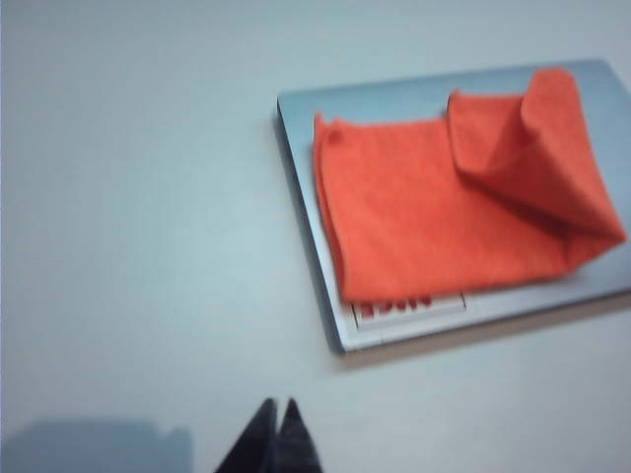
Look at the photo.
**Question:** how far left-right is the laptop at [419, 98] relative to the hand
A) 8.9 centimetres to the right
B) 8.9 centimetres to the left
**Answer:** A

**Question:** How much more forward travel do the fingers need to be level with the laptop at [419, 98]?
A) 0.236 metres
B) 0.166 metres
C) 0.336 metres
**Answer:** C

